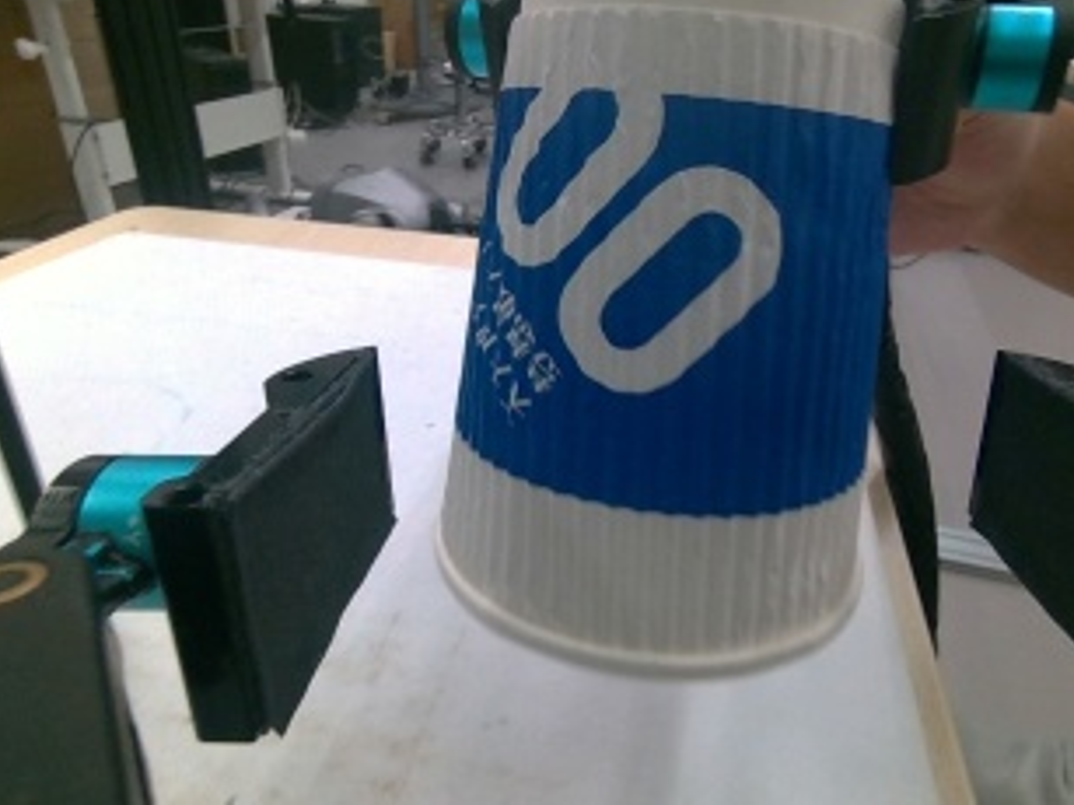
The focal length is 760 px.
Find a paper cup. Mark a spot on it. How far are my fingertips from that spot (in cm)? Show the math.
Where the fingertips would meet: pixel (677, 434), depth ~ 11.4 cm
Paper cup: pixel (652, 530), depth ~ 9.8 cm
Forward = object depth - fingertip depth = 9.8 - 11.4 = -1.6 cm
Right of the fingertips ~ -0.4 cm
Down from the fingertips ~ 1.1 cm
Distance = sqrt(forward**2 + right**2 + down**2) = sqrt((-1.6)**2 + (-0.4)**2 + 1.1**2) = 2.0 cm
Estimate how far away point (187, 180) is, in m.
1.26
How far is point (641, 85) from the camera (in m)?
0.09
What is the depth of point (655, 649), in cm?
10.0
